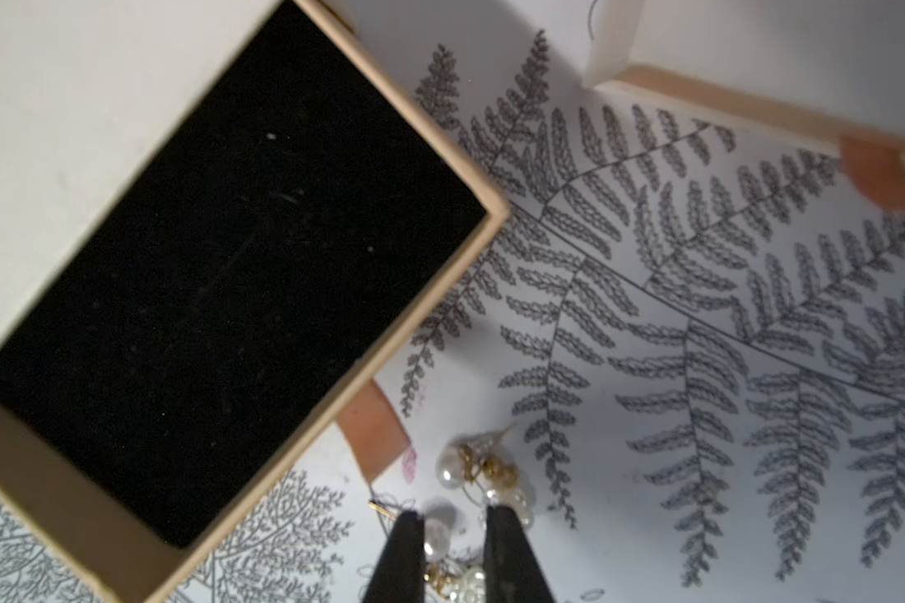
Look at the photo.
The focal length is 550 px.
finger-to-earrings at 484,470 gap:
24 millimeters
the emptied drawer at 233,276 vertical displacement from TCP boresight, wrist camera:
37 millimeters up
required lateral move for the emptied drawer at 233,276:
left
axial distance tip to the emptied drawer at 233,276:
20 millimeters
